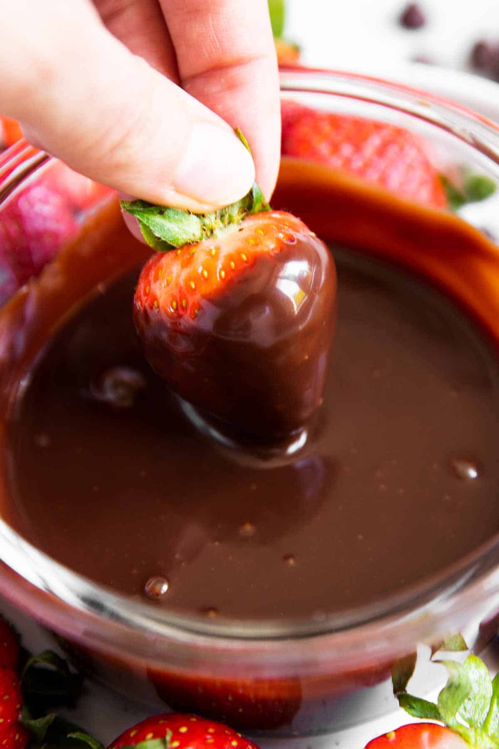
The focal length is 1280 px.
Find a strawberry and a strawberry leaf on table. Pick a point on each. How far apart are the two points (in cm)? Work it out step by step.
Strawberry: at (236, 314), depth ~ 21.3 cm
Strawberry leaf on table: at (48, 682), depth ~ 23.7 cm
Gap across the image ~ 7.6 cm
Depth gap = 23.7 - 21.3 = 2.4 cm
Straight-line distance = sqrt(gap across the image**2 + depth gap**2) = sqrt(7.6**2 + 2.4**2) = 8.0 cm
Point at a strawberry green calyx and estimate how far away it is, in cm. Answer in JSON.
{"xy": [191, 223], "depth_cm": 21.4}
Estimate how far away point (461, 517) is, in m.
0.234
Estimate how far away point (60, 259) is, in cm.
28.2
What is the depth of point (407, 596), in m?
0.222
